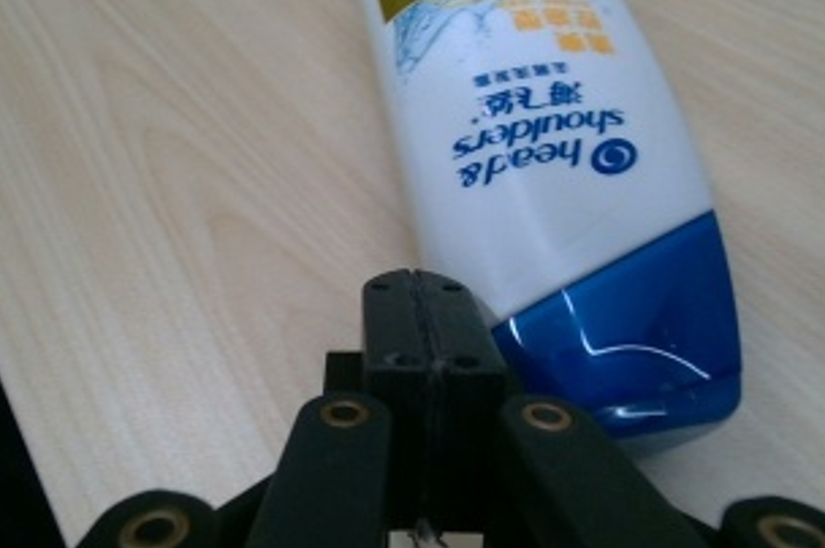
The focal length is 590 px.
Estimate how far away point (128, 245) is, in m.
0.160
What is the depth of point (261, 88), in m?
0.175
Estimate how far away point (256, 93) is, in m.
0.175
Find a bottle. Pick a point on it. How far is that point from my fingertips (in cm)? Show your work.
Where the fingertips would meet: pixel (398, 308), depth ≈ 11.2 cm
Bottle: pixel (554, 174), depth ≈ 10.5 cm
Forward = object depth − fingertip depth = 10.5 − 11.2 = -0.7 cm
Right of the fingertips ≈ 2.7 cm
Down from the fingertips ≈ -2.4 cm
Total distance = √(forward² + right² + down²) = √((-0.7)² + 2.7² + (-2.4)²) = 3.7 cm
